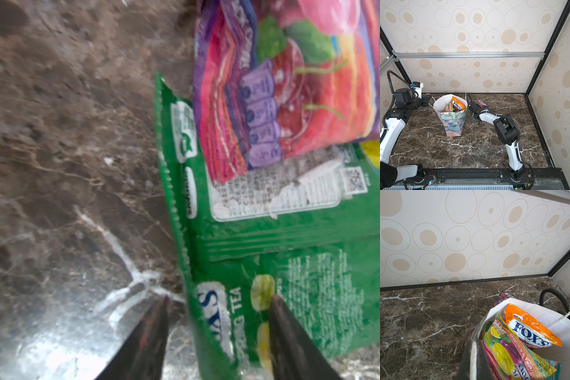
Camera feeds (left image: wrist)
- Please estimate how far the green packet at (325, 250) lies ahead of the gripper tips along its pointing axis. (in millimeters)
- 8mm
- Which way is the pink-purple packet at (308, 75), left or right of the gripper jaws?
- right
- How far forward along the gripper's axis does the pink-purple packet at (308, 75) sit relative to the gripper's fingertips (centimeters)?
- 2.1cm
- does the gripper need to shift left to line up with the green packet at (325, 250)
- nope
